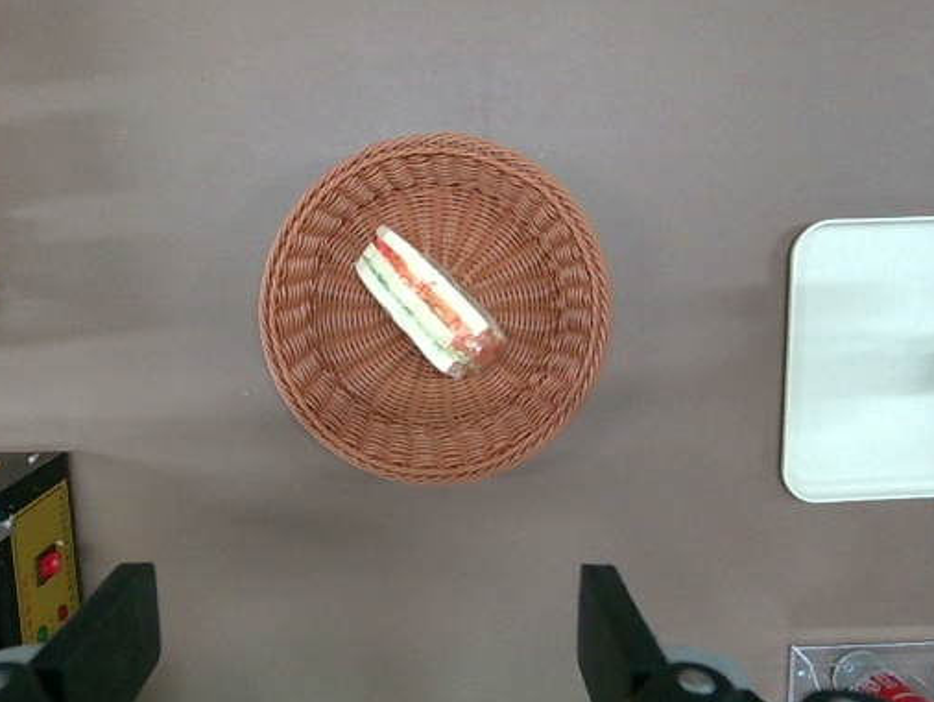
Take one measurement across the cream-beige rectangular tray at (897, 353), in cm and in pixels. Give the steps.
Physical span ≈ 25.4 cm
Edge pixels: (897, 218), (897, 497)
Apparent span = 497 − 218 = 279 px
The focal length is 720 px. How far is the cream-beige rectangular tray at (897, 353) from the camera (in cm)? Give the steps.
Depth = focal length × physical span / apparent span = 720 × 25.4 / 279 = 65.5 cm
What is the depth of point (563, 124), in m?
0.60
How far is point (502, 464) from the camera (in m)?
0.58
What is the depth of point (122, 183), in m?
0.60
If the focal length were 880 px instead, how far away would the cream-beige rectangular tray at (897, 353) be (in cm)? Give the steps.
Depth = focal length × physical span / apparent span = 880 × 25.4 / 279 = 80.1 cm
